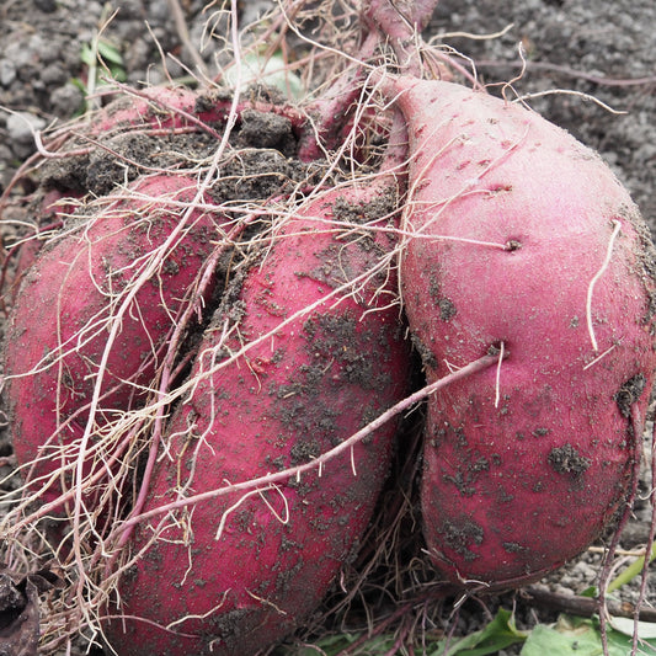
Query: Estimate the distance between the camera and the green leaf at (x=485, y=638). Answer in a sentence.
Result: Looking through the camera, the green leaf at (x=485, y=638) is about 17.5 inches away.
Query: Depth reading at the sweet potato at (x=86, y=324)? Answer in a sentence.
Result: The picture puts the sweet potato at (x=86, y=324) at a depth of 16.6 inches.
